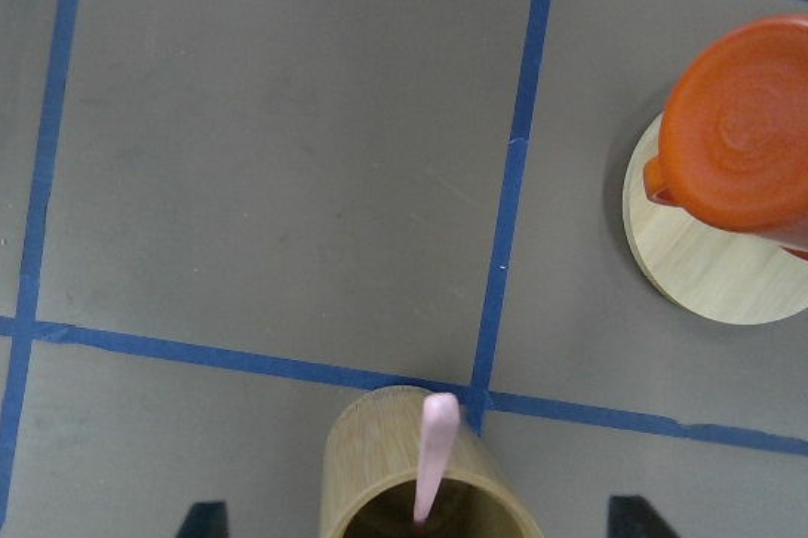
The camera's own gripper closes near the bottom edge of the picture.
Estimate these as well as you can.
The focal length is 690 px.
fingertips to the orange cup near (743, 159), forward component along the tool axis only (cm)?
5.9
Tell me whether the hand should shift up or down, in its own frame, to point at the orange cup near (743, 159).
up
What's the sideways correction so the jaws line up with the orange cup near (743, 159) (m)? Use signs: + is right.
+0.104
